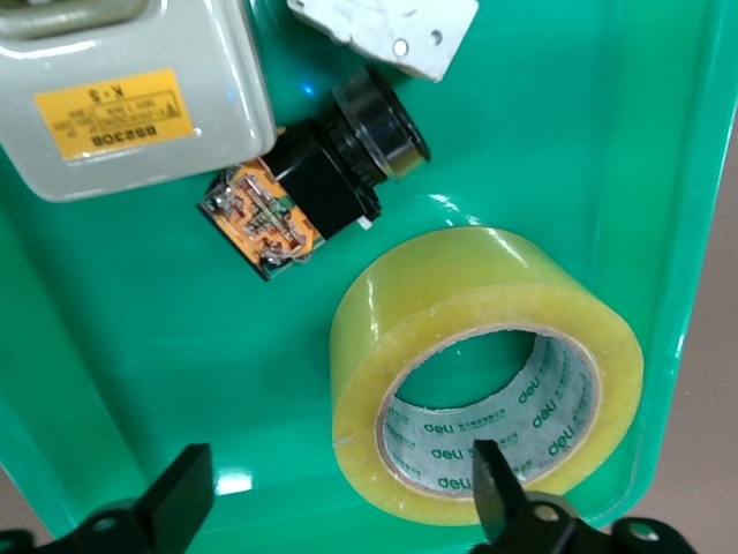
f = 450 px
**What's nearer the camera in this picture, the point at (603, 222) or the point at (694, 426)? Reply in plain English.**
It looks like the point at (603, 222) is nearer.

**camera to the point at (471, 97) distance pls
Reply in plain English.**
It's 15.1 cm away.

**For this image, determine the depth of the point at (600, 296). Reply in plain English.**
Maybe 19.2 cm.

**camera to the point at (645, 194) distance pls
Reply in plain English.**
16.1 cm or so.

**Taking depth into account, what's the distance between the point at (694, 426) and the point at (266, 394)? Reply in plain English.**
Somewhere around 23.6 cm.

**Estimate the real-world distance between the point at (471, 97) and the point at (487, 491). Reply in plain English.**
Estimated: 12.6 cm.

